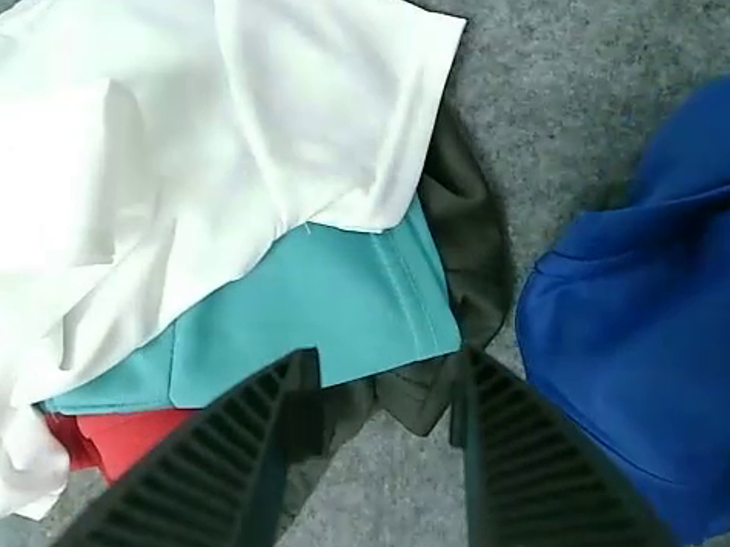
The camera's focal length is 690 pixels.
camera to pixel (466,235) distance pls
approx. 10.6 inches
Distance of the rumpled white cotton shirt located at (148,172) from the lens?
approx. 8.3 inches
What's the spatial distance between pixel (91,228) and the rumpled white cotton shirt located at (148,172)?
approx. 1.3 inches
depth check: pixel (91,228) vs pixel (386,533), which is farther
pixel (386,533)
